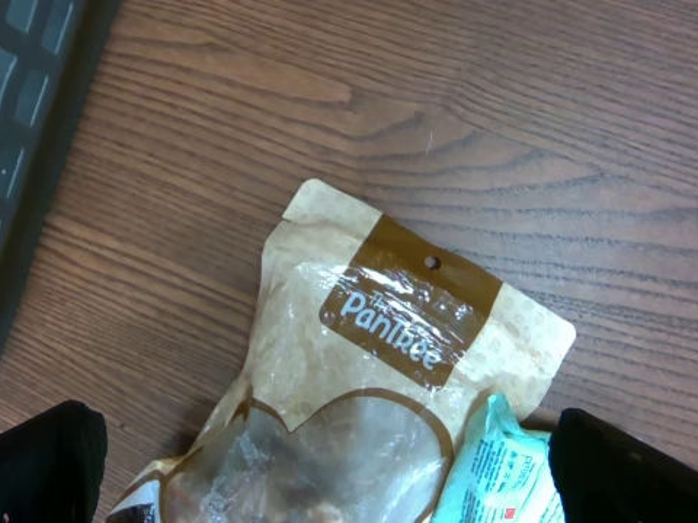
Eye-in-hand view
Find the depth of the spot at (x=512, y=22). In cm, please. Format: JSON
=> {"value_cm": 24}
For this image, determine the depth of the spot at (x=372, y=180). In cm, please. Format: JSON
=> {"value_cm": 25}
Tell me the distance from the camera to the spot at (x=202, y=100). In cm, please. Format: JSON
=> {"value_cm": 26}
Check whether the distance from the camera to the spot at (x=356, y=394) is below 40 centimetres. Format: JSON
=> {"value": true}
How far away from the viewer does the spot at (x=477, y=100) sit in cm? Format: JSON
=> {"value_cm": 24}
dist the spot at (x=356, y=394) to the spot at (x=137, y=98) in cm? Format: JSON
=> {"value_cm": 20}
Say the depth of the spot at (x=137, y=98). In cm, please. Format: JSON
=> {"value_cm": 26}
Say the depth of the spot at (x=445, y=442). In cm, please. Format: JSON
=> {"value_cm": 23}
